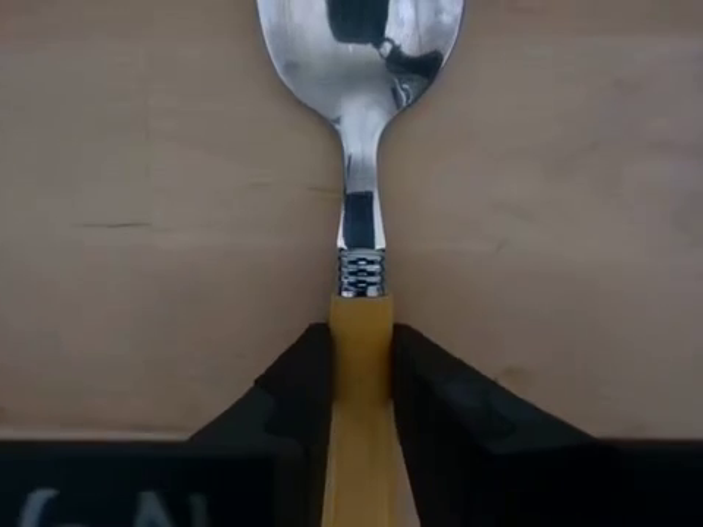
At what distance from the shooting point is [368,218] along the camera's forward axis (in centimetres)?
9.6

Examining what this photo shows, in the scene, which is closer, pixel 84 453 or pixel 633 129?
pixel 84 453

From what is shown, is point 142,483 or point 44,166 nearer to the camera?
point 142,483

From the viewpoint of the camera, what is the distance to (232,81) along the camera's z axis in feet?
0.322

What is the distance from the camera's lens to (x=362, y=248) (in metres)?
0.096

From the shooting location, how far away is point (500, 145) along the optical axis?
10.1 centimetres

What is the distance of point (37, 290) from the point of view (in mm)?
103

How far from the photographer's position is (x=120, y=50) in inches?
3.82

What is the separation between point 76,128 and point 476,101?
85 mm

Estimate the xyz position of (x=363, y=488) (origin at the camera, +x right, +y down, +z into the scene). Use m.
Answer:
(0.002, 0.047, 0.099)

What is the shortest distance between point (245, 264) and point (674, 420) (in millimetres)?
102

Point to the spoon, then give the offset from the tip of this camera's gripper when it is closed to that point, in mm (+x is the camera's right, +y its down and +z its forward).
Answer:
(361, 88), offset (-1, -54, -17)

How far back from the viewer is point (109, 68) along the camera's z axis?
0.319 ft

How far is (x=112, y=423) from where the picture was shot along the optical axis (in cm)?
10.7

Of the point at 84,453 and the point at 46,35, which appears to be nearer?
the point at 84,453

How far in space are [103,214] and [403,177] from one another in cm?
6.6

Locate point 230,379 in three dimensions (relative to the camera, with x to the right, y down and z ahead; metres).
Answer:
(-0.028, 0.027, 0.106)

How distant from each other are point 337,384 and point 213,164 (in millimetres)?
53
